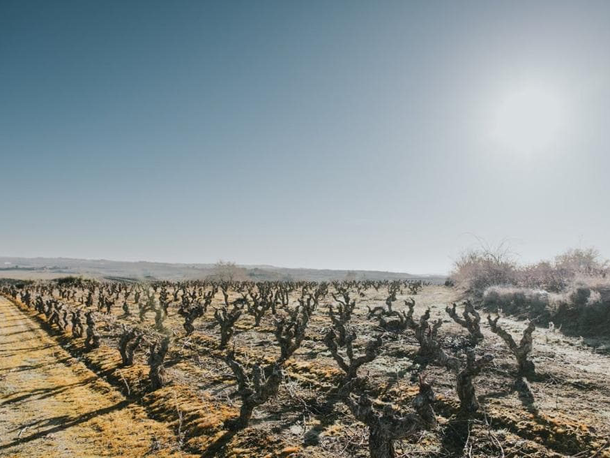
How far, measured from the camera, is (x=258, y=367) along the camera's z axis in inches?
294

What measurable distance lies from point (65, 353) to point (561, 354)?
19.2 metres

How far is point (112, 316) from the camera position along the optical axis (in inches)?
919

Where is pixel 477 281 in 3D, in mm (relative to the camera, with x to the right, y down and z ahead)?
(17760, 5421, 32417)

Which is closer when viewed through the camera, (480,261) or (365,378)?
(365,378)

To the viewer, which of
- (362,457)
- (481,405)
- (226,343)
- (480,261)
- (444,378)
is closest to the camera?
(362,457)

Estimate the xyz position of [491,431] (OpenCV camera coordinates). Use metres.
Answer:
(3.55, 3.85, 5.97)

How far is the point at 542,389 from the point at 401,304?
2085cm

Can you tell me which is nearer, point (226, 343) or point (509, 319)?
point (226, 343)

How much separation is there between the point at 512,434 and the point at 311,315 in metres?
16.2

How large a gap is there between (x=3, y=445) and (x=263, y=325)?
12.1 metres

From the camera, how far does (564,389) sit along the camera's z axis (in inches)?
308

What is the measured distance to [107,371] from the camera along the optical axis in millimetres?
11102

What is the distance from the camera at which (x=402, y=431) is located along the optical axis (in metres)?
4.85

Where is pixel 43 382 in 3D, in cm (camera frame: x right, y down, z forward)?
(-814, 483, 1048)

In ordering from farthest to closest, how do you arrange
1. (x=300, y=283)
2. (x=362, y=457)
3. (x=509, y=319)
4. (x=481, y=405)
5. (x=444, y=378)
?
(x=300, y=283) > (x=509, y=319) > (x=444, y=378) > (x=481, y=405) > (x=362, y=457)

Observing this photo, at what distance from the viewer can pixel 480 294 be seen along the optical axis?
91.6 ft

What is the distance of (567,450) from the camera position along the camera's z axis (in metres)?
5.22

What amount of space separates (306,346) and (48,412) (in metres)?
8.22

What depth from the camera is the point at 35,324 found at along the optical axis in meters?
21.8

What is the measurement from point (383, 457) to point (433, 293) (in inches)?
1413

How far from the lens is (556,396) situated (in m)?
7.38
